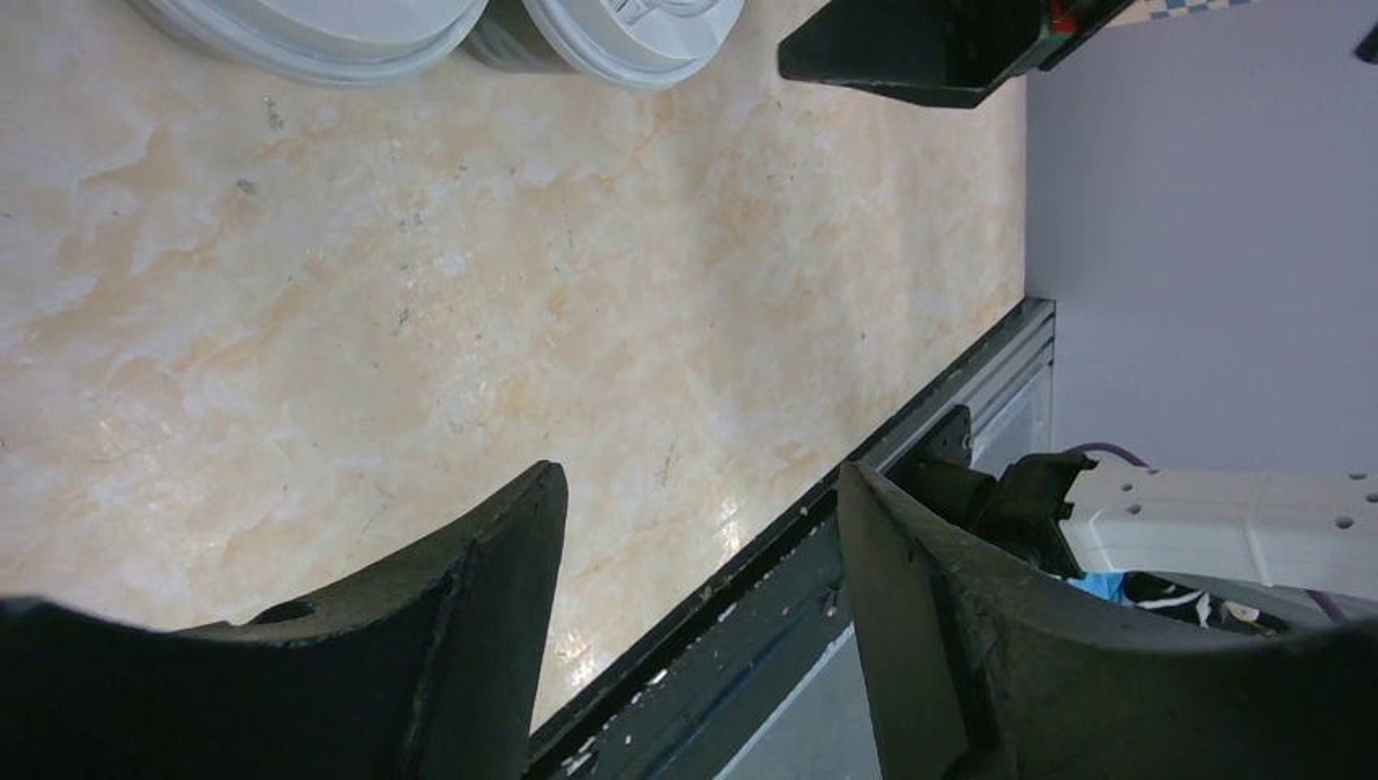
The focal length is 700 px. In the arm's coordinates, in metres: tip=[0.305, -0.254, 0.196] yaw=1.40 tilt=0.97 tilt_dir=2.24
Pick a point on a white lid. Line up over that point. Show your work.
White lid: pixel (327, 41)
Going straight down, the gripper lands at: (381, 371)
Offset right in the image: about -0.044 m
Offset up in the image: about 0.093 m
Image right, in the arm's axes = (cos(yaw), sin(yaw)) = (cos(1.40), sin(1.40)) = (0.170, 0.985)
Image up, in the arm's axes = (-sin(yaw), cos(yaw)) = (-0.985, 0.170)
Move = offset right * image right + offset up * image up = -0.044 * (0.170, 0.985) + 0.093 * (-0.985, 0.170) = (-0.099, -0.028) m
Goal = tip + move = (0.305, -0.254) + (-0.099, -0.028) = (0.206, -0.282) m
Length of the move = sqrt((-0.099)^2 + (-0.028)^2) = 0.103 m
Lined up before the move (within 0.02 m)? 0.103 >= 0.02, so no
